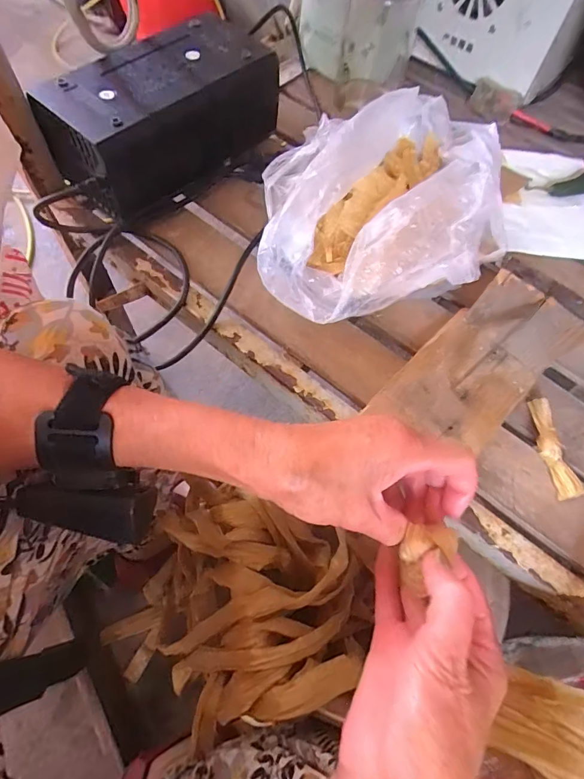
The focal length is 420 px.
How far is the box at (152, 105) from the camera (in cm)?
42.1
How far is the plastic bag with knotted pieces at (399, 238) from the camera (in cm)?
38.5
